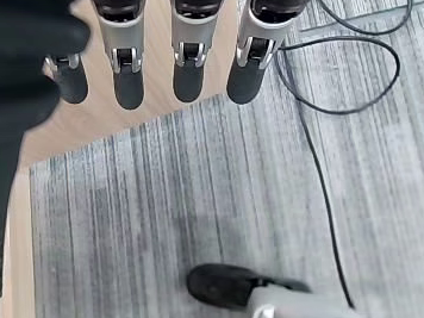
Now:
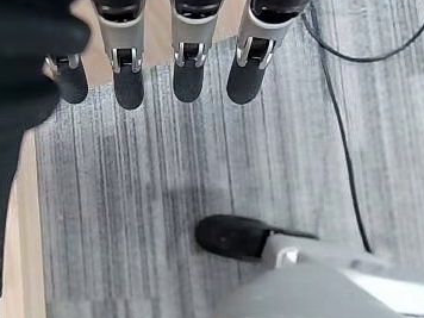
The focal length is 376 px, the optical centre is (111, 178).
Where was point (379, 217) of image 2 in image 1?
[366, 264]
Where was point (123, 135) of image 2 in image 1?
[114, 187]
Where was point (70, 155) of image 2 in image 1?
[64, 208]
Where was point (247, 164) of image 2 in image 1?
[234, 213]
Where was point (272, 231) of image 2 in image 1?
[260, 280]
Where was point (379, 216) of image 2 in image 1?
[366, 263]
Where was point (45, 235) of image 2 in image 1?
[38, 286]
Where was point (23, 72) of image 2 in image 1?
on the gripper
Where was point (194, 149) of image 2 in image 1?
[182, 199]
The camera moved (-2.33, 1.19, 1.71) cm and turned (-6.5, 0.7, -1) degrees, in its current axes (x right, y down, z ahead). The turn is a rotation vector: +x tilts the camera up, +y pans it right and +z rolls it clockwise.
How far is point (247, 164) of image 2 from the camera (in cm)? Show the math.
Match in image 1: (234, 213)
Lens distortion: small
Without the rotation = (234, 213) rotated by (6.5, -0.7, 1) degrees = (228, 172)
Disparity in x = 228 - 247 = -19 px
Pixels from centre = 228 - 111 = 117 px
Depth = (focal length · move right - pixels from centre · move ahead) / disparity = (376 · (-2.33) - 117 · 1.71) / (-19) = (-876.08 - 200.07) / (-19) = -1076.15 / (-19) = 56.6 cm
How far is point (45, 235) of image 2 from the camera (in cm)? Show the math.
Match in image 1: (38, 286)
Lens distortion: small
Without the rotation = (38, 286) rotated by (6.5, -0.7, 1) degrees = (34, 240)
Disparity in x = 34 - 45 = -11 px
Pixels from centre = 34 - 111 = -77 px
Depth = (focal length · move right - pixels from centre · move ahead) / disparity = (376 · (-2.33) - (-77) · 1.71) / (-11) = (-876.08 - (-131.67)) / (-11) = -744.41 / (-11) = 67.7 cm
